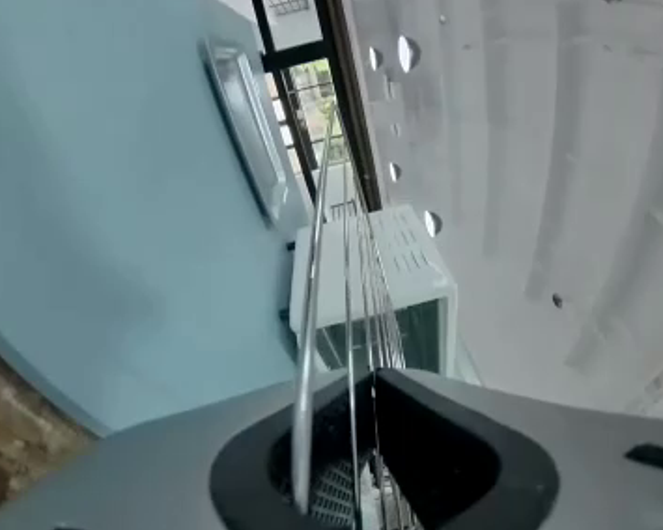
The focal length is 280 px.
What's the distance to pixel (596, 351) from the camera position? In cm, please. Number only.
279.7
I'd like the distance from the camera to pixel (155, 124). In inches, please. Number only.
8.7
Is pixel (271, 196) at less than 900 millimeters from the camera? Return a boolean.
true
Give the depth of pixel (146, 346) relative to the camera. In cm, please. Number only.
17.8
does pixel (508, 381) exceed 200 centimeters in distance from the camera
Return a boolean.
true
